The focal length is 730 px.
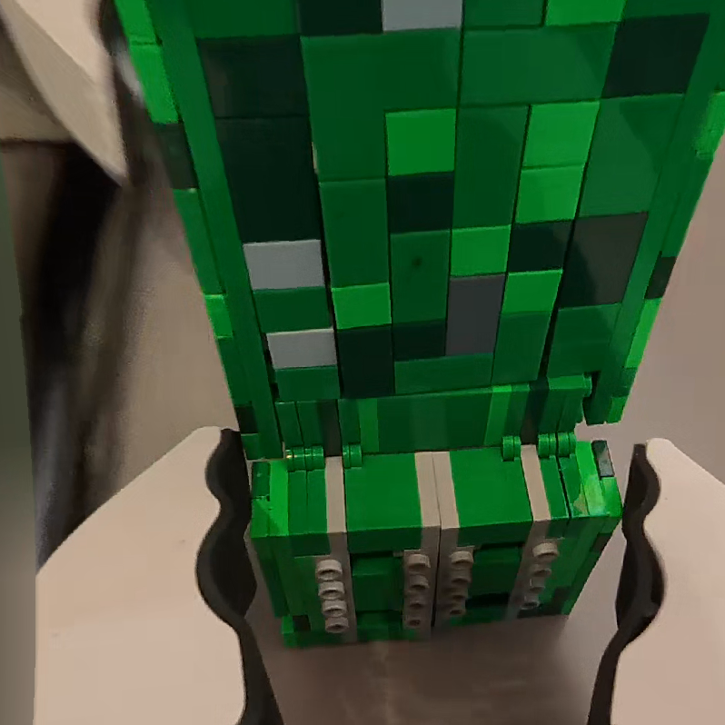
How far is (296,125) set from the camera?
84mm

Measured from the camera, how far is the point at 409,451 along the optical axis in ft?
0.409

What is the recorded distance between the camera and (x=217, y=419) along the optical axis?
19.9 cm

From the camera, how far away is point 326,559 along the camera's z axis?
122mm

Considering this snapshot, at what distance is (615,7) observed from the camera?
77 millimetres

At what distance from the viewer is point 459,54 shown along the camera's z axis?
79 millimetres

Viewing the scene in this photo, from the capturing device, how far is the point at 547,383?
0.114 meters

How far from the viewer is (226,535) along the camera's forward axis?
0.325 ft
